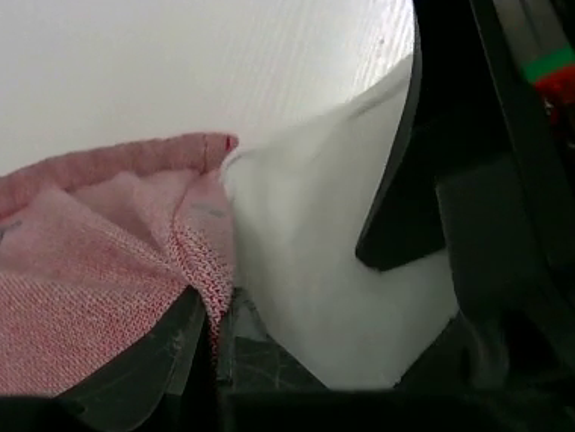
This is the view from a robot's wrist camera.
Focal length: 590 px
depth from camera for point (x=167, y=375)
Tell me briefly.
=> I'd say 89 mm.
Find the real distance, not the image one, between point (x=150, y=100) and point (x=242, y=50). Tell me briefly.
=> I get 77 mm.
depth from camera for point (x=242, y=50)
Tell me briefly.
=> 419 mm.
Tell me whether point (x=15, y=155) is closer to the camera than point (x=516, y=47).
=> No
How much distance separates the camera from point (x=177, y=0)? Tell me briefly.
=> Looks like 427 mm.
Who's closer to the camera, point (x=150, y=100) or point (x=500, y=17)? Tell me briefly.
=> Point (x=500, y=17) is nearer.
